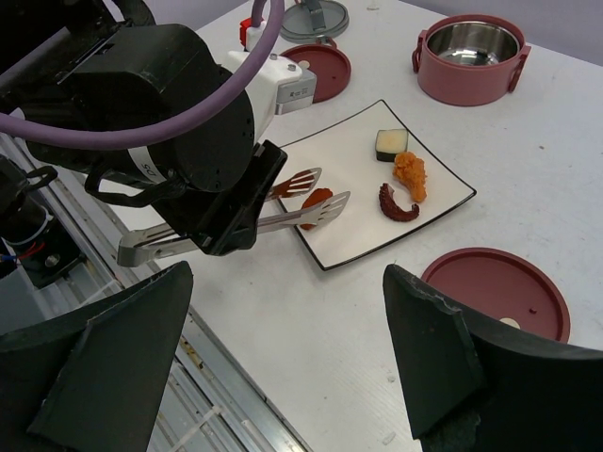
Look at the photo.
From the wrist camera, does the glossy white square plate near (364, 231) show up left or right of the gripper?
right
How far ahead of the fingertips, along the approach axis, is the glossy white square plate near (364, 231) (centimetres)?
20.5 cm
